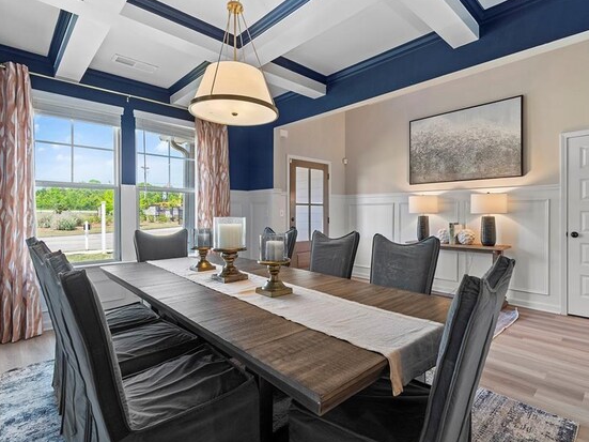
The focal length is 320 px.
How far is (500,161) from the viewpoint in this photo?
13.2 ft

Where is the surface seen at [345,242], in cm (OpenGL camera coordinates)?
(37, -15, -233)

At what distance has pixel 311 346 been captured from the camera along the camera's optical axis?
40.0 inches

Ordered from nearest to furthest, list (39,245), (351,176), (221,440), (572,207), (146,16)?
1. (221,440)
2. (39,245)
3. (146,16)
4. (572,207)
5. (351,176)

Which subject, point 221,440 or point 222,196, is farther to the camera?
point 222,196

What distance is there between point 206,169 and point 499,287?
3875 mm

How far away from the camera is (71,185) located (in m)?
3.55

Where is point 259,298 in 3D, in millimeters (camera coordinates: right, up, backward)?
(-166, -369, -1565)

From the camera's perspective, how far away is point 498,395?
202cm

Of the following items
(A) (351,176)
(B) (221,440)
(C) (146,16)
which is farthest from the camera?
(A) (351,176)

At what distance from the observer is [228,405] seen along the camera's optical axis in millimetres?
1176

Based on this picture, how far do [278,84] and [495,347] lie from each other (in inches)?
127

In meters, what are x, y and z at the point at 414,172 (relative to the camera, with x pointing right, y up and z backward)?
(1.84, 0.74, -4.90)

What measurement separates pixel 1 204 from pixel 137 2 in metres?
2.15

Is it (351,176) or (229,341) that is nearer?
(229,341)

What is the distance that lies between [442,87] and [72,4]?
14.3 ft

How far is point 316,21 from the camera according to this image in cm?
230

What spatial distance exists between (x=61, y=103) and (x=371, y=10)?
10.4ft

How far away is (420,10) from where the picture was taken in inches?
83.8

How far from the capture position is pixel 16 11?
2565mm

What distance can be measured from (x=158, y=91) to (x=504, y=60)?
371 cm

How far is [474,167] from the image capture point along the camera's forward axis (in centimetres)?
427

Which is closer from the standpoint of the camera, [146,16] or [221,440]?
[221,440]
